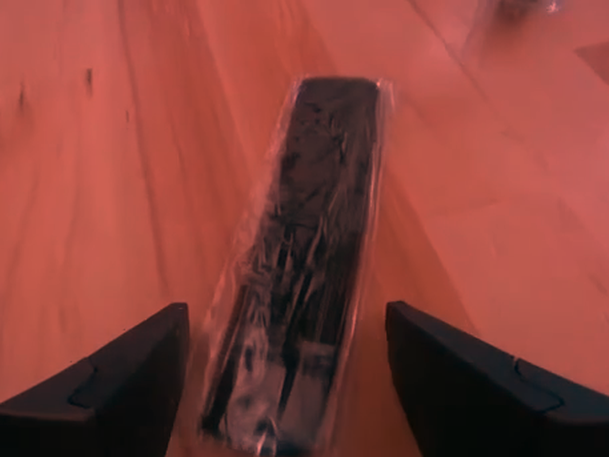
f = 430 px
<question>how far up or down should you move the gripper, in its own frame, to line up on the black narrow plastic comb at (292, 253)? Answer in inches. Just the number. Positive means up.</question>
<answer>+0.5</answer>
